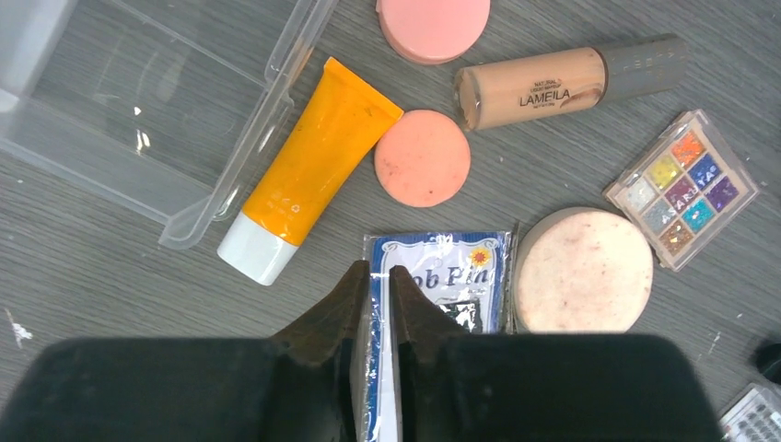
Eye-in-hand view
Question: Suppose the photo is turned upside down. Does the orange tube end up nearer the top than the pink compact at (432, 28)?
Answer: yes

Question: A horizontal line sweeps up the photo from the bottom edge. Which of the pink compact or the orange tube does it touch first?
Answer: the orange tube

